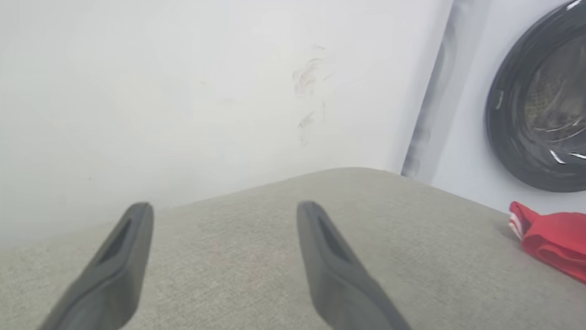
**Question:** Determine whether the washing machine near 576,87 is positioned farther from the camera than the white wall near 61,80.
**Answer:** yes

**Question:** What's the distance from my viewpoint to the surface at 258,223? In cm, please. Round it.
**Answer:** 36 centimeters

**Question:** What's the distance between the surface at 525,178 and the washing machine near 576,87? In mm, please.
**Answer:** 242 millimeters

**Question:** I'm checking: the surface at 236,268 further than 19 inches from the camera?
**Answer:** no

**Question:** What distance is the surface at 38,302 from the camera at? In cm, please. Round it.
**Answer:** 20 centimeters

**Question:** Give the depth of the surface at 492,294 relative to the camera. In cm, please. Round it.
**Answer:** 31 centimeters

